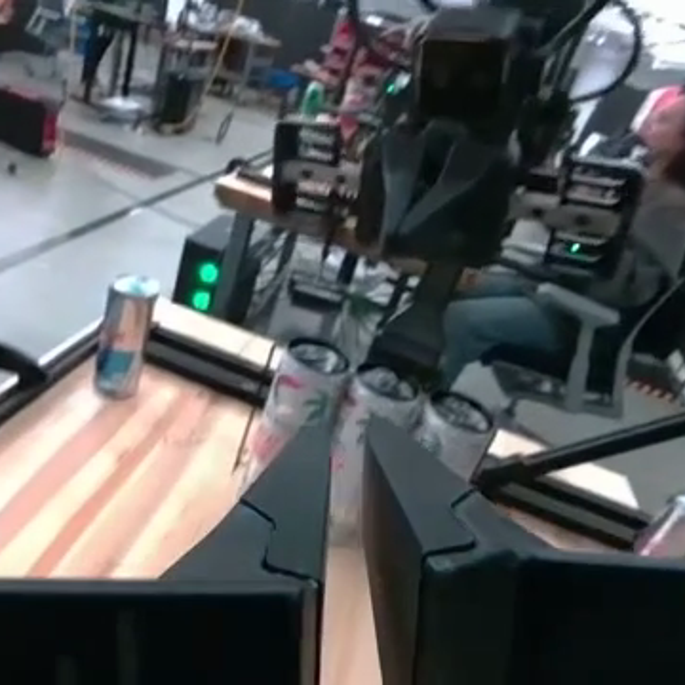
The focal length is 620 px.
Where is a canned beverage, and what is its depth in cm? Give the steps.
Position in the image: (126, 322)
Edge pixels: (111, 396), (136, 277)
Apparent size = sqrt((136 - 111)^2 + (396 - 277)^2) = 122 px
Physical size: about 14.4 cm
Depth = focal length * physical size / apparent size = 620 * 14.4 / 122 = 73.2 cm
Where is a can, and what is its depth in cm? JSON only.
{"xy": [684, 533], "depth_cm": 58.4}
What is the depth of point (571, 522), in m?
0.73
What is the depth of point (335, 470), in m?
0.08
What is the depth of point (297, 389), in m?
0.49
